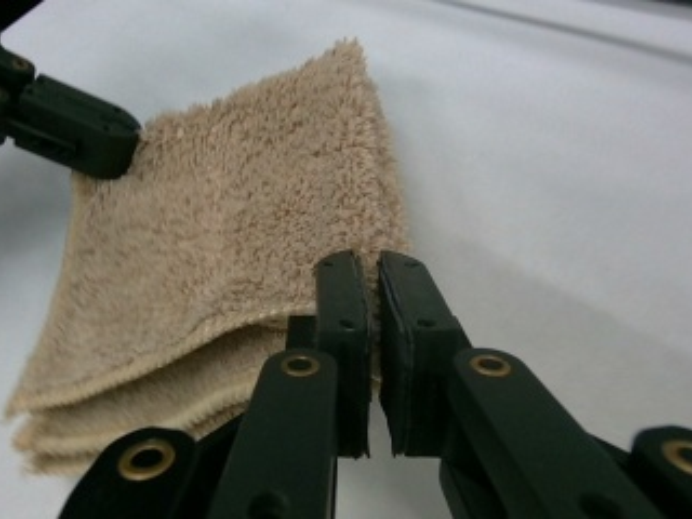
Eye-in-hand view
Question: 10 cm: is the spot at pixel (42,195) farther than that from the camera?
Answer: yes

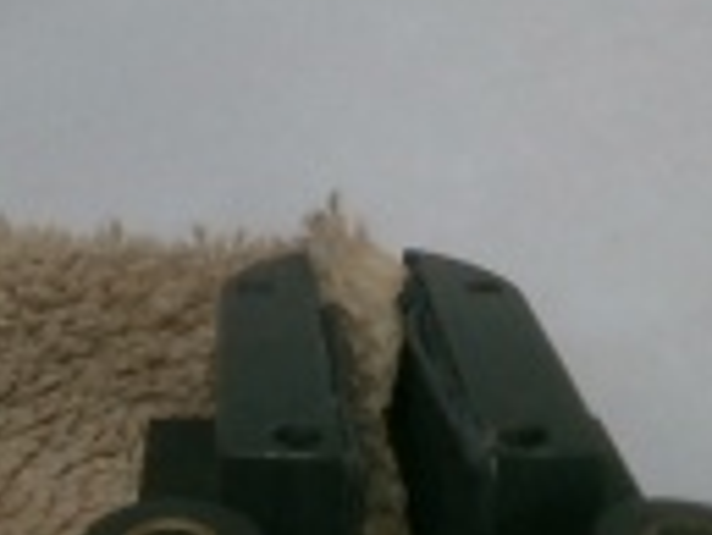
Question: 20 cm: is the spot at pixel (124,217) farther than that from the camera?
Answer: no

